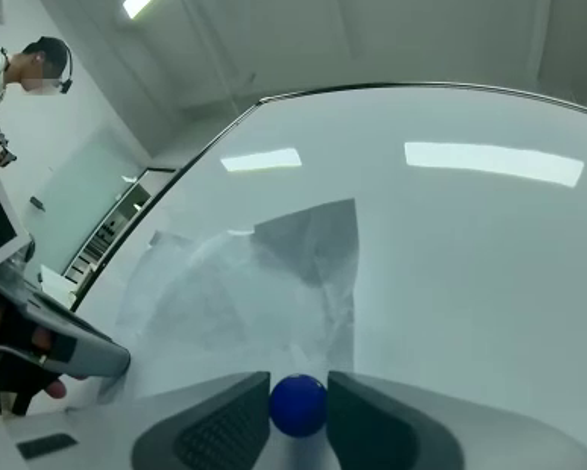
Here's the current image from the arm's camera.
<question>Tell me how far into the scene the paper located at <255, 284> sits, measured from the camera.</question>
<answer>Its depth is about 15.8 centimeters.</answer>
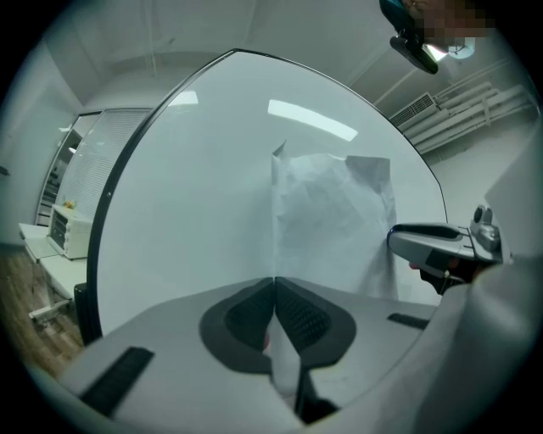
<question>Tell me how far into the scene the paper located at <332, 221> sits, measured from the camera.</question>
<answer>Its depth is about 13.3 centimeters.</answer>
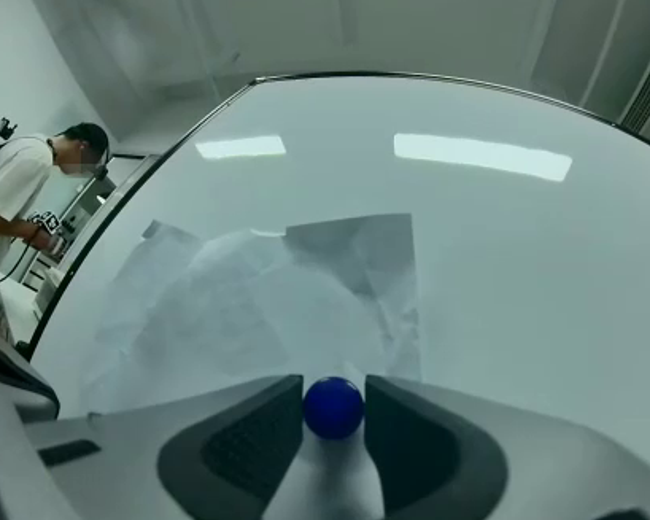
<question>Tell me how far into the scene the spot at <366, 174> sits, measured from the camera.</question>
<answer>Its depth is about 19.4 centimeters.</answer>
